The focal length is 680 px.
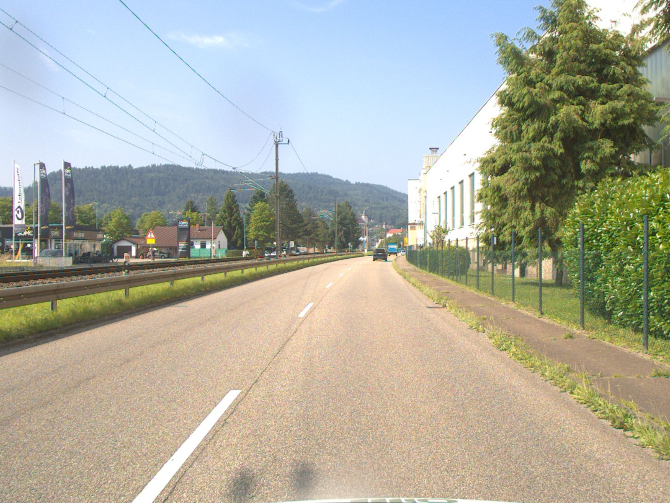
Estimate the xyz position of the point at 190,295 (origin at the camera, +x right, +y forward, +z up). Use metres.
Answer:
(-4.28, 20.35, -1.24)

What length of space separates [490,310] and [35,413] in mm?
11862

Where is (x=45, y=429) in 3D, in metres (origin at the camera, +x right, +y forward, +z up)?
(-2.40, 5.75, -1.41)

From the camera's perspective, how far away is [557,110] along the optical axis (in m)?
17.9

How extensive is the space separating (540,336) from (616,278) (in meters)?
1.68

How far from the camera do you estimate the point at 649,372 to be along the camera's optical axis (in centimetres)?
798

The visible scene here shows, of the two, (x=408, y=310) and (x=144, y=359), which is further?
(x=408, y=310)

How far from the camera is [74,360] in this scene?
9.24 m

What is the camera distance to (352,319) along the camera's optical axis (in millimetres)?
14975

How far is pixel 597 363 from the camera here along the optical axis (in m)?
8.65

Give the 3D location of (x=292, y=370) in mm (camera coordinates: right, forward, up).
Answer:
(-550, 8772, -1461)

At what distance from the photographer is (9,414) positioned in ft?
20.6

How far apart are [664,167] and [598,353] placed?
13.9 ft

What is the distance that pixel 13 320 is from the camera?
11804 mm

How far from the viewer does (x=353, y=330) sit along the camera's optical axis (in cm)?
1293

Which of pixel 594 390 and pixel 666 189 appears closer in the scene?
pixel 594 390

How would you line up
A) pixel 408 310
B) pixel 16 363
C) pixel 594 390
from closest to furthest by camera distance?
pixel 594 390 → pixel 16 363 → pixel 408 310

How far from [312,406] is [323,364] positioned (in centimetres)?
245

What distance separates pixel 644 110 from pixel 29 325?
14.4 metres

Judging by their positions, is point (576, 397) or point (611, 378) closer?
point (576, 397)

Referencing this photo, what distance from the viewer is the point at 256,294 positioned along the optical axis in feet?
73.8

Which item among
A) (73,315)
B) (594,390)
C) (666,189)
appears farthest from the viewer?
(73,315)

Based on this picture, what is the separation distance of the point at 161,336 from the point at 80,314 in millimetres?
2204
